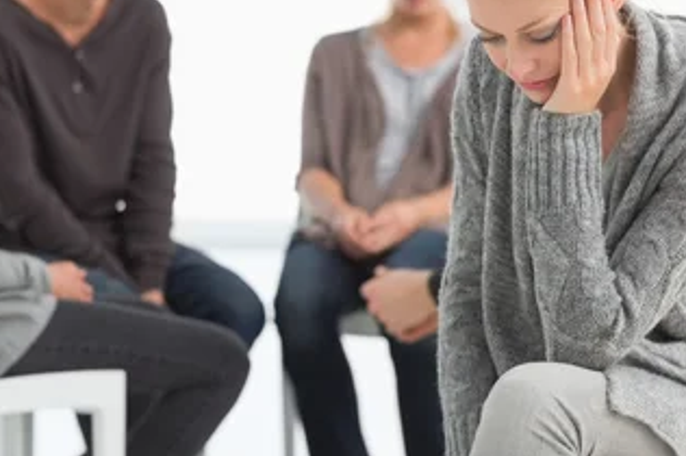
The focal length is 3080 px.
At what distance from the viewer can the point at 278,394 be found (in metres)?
8.01

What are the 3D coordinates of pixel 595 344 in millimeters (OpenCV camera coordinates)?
(251, 115, 3059)

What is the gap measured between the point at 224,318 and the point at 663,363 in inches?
78.7

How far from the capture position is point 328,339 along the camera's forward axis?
17.0 feet

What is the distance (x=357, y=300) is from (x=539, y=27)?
2.18 m

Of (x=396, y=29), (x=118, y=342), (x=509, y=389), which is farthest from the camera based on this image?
(x=396, y=29)

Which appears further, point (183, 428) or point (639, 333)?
point (183, 428)

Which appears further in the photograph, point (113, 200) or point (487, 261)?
point (113, 200)

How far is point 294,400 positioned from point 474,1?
2.32 meters

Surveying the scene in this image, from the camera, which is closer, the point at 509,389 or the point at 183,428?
the point at 509,389

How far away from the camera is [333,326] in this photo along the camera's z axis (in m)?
5.18

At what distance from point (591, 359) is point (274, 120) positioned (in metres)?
8.42

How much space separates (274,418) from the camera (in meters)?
7.41

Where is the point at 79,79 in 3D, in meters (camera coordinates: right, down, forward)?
(-0.42, -0.24, 4.94)

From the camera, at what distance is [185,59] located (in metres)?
11.4

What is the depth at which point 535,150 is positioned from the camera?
311cm

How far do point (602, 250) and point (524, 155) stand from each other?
14cm

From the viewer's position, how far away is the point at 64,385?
14.2 ft

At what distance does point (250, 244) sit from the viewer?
1147 cm

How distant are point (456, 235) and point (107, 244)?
5.68 feet

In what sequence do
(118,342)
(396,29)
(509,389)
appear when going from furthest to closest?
(396,29) > (118,342) > (509,389)

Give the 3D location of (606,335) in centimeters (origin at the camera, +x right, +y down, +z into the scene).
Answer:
(26, 11, 305)

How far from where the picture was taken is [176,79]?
11434 mm
